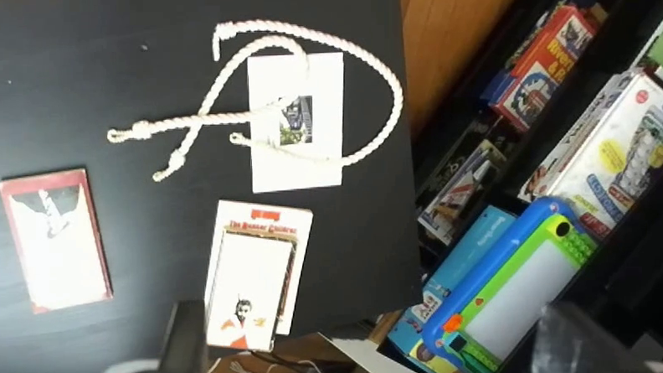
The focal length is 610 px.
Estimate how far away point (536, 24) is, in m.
1.242
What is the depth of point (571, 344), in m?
0.143
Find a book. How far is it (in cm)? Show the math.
Position in the image: (47, 199)
Opposite edges: (41, 175), (69, 306)
Span in pixels = sqrt((69 - 41)^2 + (306 - 175)^2) = 134 px
True span: about 18.5 cm
Depth = focal length * true span / span in pixels = 610 * 18.5 / 134 = 84.2 cm
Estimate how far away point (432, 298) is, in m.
1.118
